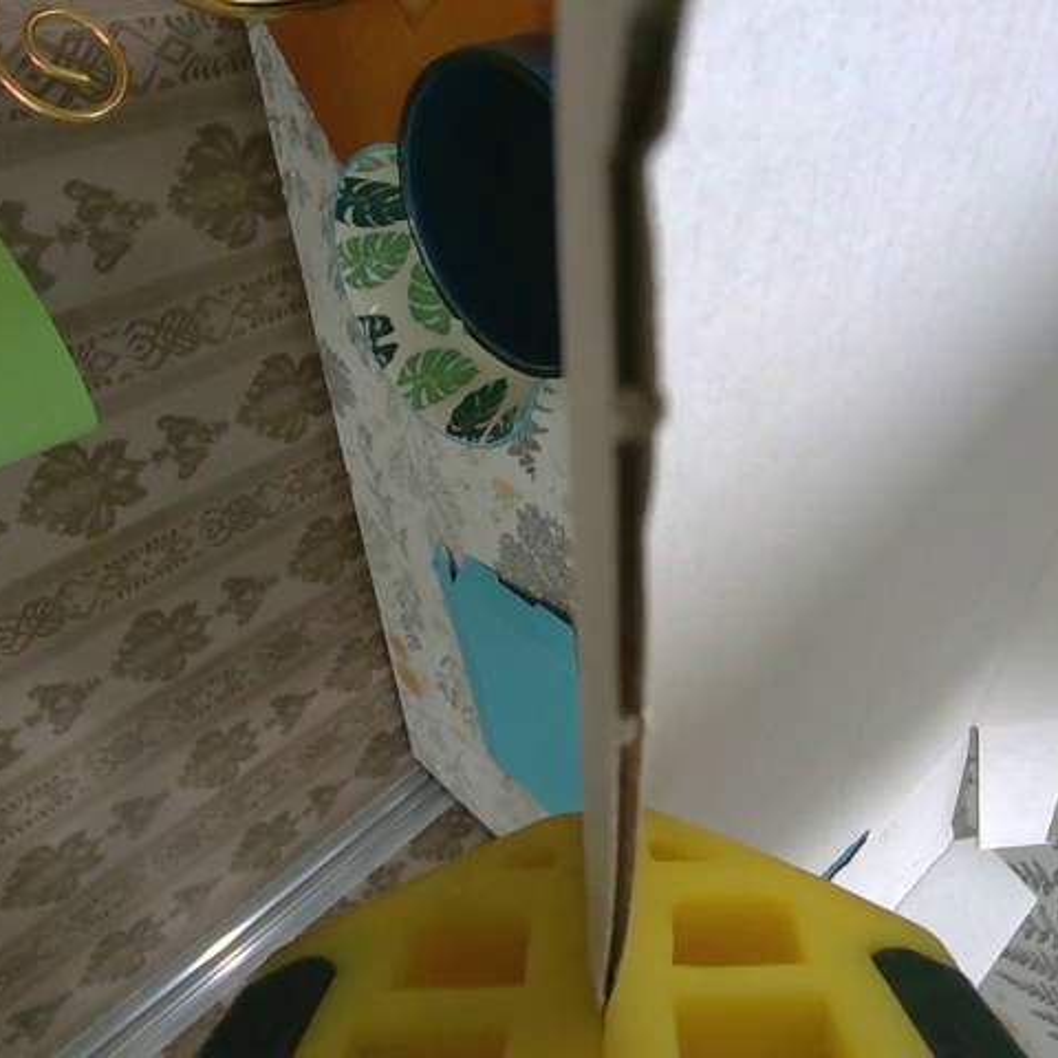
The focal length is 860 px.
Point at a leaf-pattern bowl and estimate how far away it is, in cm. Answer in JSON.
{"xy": [479, 402], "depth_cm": 37.4}
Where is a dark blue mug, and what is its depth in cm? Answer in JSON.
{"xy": [479, 111], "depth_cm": 23.9}
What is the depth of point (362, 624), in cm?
74.3
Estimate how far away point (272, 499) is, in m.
0.61
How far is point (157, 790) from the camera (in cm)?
66.1
